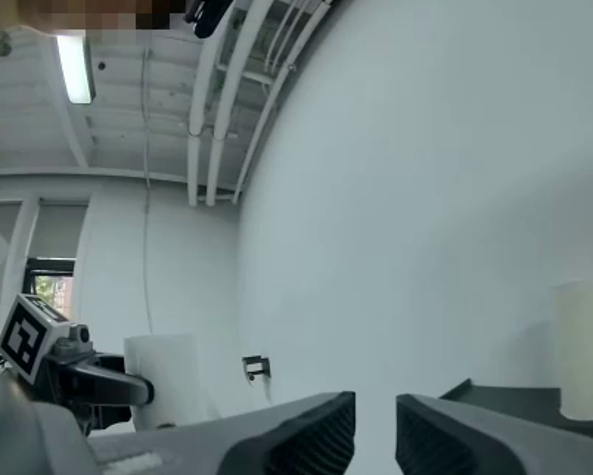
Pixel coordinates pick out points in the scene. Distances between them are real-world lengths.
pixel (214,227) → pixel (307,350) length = 220 centimeters
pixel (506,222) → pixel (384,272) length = 21 centimeters
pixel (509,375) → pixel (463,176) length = 25 centimeters
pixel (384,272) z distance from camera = 34 centimeters
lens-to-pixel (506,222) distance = 17 centimeters
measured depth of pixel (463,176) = 23 centimeters
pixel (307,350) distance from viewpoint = 59 centimeters
